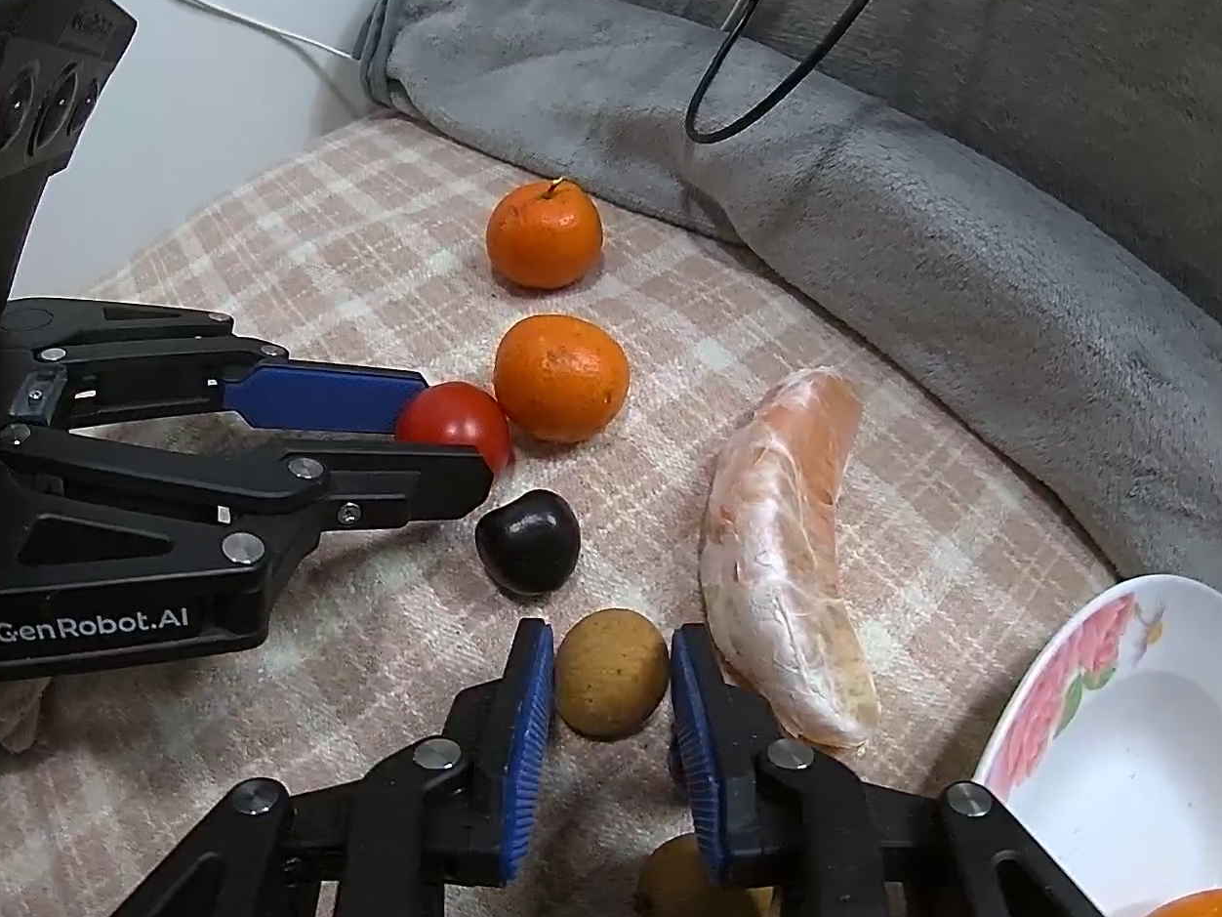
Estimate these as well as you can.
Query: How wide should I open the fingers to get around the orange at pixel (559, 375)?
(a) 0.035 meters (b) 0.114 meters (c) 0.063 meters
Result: (a)
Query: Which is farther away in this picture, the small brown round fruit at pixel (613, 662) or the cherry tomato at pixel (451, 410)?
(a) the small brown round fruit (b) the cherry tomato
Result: (b)
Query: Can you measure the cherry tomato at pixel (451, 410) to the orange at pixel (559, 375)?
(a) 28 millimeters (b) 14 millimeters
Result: (a)
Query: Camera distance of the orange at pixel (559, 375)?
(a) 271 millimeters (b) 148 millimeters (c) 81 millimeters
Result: (b)
